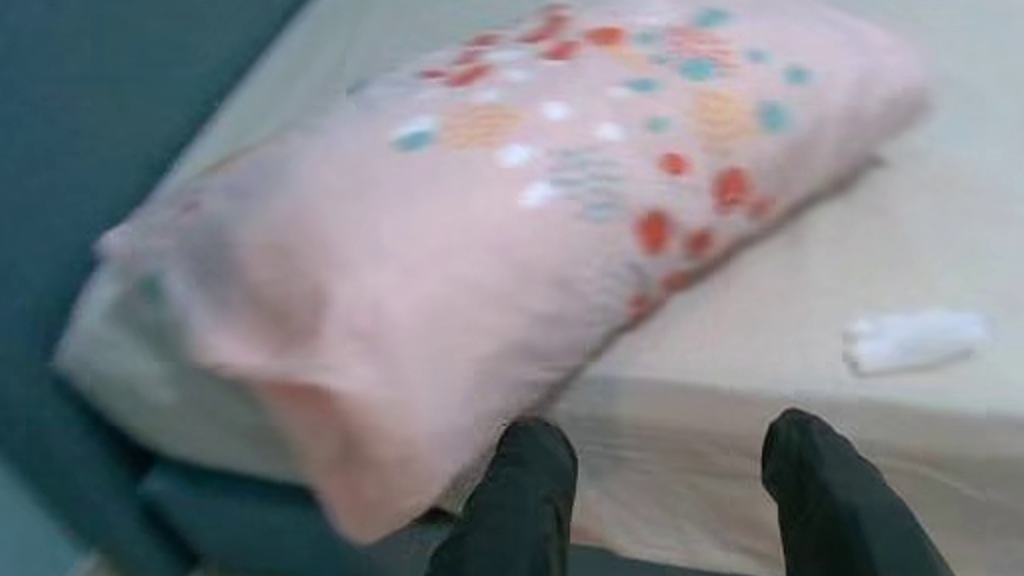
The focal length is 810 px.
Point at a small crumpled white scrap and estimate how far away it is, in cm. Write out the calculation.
Location: (917, 339)
Opposite edges: (845, 348), (988, 332)
Span in the image = sqrt((988 - 845)^2 + (348 - 332)^2) = 144 px
Actual span: about 11.3 cm
Distance = focal length * actual span / span in the image = 810 * 11.3 / 144 = 63.6 cm
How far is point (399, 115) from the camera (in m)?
0.577
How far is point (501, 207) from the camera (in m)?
0.518
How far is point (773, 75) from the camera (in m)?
0.626
